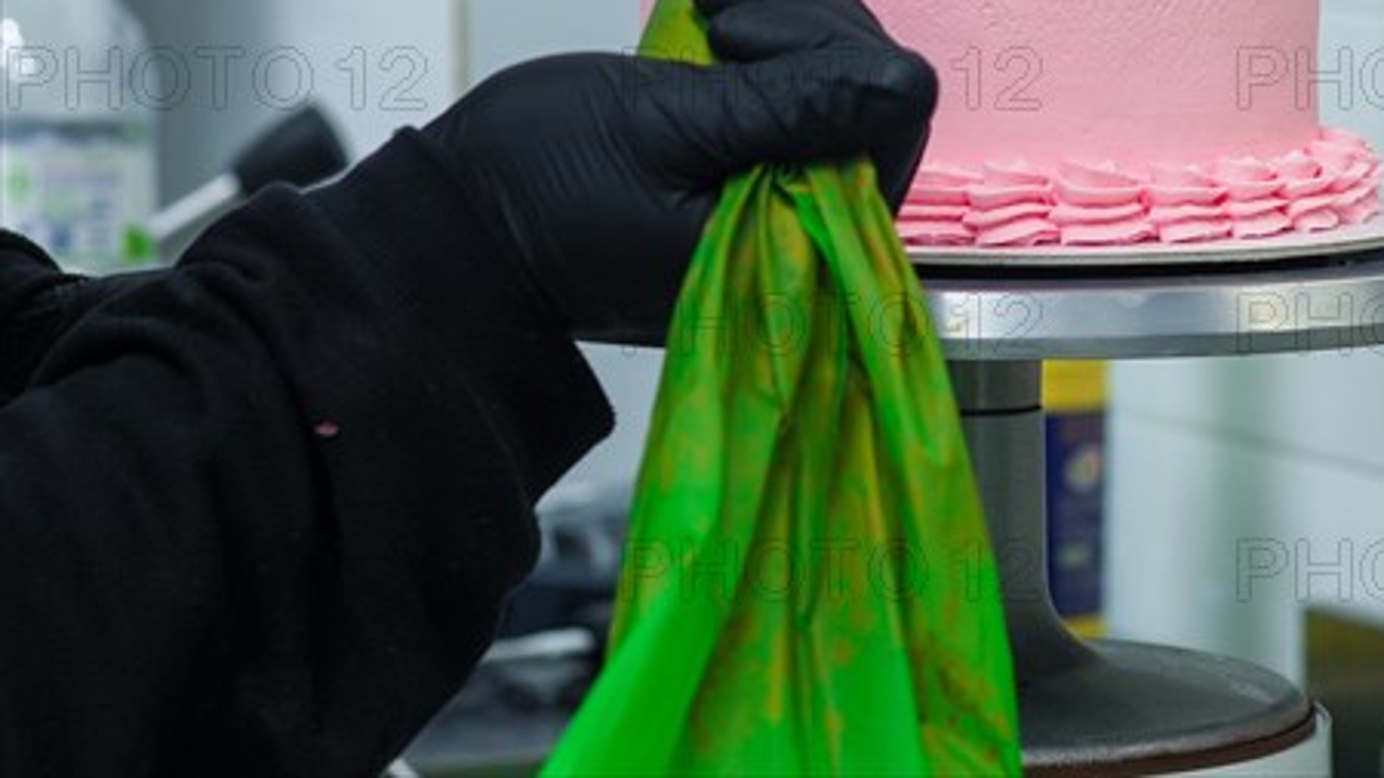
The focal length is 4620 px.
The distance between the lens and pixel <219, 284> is 1.3m.
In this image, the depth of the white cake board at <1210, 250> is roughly 1.3m.
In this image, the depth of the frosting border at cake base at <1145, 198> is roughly 1.4m.
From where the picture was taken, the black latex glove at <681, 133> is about 1.2m away.
